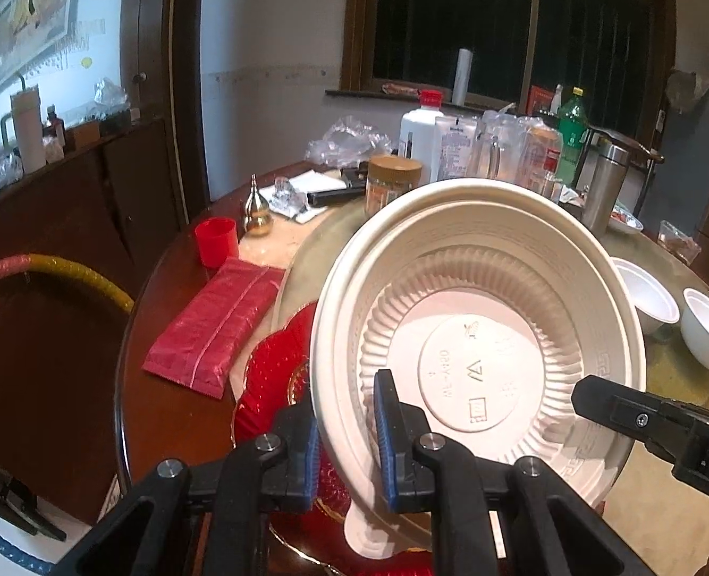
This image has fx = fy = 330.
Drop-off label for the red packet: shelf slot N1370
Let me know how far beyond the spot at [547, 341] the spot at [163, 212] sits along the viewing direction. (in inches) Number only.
43.0

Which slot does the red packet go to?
slot N1370

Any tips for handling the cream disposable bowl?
Grip it lightly by the rim so the thin wall doesn't bend or crack.

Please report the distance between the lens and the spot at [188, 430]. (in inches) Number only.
8.2

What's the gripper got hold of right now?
a cream disposable bowl

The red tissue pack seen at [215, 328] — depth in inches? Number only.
10.7

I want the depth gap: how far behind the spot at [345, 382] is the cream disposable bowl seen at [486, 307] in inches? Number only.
2.4

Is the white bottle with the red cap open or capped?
capped

